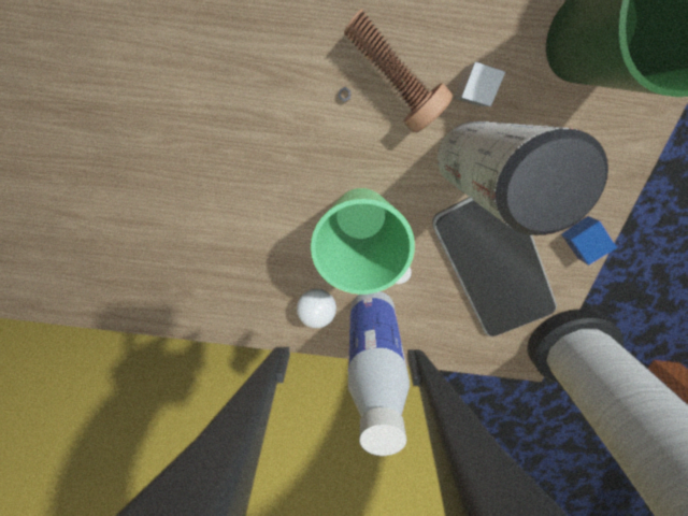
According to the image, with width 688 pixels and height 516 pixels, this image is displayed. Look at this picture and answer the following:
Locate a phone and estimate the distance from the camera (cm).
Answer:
[495,268], 31.0 cm

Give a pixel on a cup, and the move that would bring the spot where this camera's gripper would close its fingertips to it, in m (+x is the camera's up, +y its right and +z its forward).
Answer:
(362, 243), offset (0.050, 0.016, 0.175)

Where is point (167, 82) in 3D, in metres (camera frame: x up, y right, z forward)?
(0.145, -0.145, 0.259)

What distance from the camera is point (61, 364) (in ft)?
2.09

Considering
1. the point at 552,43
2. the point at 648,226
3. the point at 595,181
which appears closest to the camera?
the point at 595,181

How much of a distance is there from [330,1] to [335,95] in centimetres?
6.2

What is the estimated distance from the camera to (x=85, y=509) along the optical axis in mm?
430

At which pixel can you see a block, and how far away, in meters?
(478,85), 0.232 meters

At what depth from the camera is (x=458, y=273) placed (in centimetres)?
31.4

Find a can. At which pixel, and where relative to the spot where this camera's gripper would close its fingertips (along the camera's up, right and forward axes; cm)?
(526, 172), offset (7.8, 8.5, 2.7)

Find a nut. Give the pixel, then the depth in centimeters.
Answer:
(341, 90), 25.3 centimeters

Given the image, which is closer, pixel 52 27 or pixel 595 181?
pixel 595 181

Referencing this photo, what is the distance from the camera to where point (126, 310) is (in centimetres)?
35.7

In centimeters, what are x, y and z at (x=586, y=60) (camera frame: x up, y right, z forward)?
(12.2, 15.0, 19.6)

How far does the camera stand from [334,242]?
27.5cm

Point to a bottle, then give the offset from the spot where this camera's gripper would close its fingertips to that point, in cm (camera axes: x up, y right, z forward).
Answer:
[377,373], offset (-4.9, 2.3, 10.9)

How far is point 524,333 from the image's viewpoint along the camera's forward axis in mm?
352

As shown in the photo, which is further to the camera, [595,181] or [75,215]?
[75,215]

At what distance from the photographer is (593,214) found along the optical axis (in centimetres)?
29.3

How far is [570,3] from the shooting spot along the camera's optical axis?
0.21m

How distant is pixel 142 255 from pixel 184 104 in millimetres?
159

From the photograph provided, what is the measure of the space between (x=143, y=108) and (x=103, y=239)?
141 mm

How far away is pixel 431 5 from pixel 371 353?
0.27m
